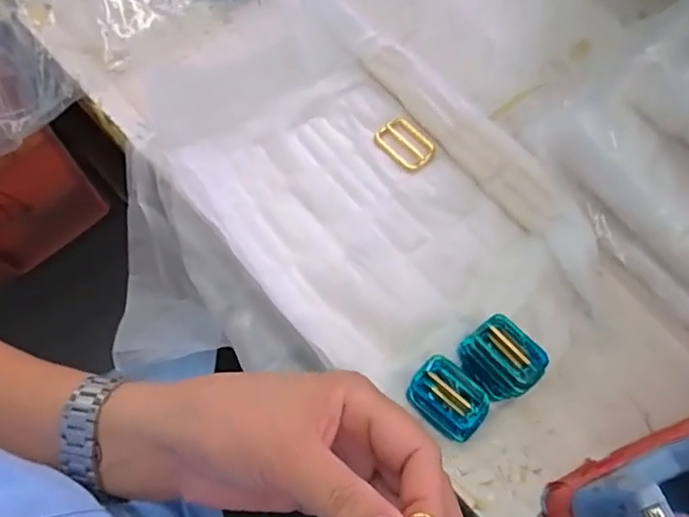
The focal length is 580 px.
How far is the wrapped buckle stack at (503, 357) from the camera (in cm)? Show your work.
Edge pixels: (475, 329), (530, 389)
Real size ≈ 5.1 cm
Size in pixels = √((530 - 475)² + (389 - 329)²) = 81 px
Depth = focal length · real size / size in pixels = 580 · 5.1 / 81 = 36.5 cm
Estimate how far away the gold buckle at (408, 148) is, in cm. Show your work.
Edge pixels: (384, 124), (427, 165)
Real size ≈ 4.6 cm
Size in pixels = √((427 - 384)² + (165 - 124)²) = 59 px
Depth = focal length · real size / size in pixels = 580 · 4.6 / 59 = 45.2 cm
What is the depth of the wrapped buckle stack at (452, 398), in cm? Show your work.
Edge pixels: (417, 370), (479, 427)
Real size ≈ 5.2 cm
Size in pixels = √((479 - 417)² + (427 - 370)²) = 84 px
Depth = focal length · real size / size in pixels = 580 · 5.2 / 84 = 35.9 cm
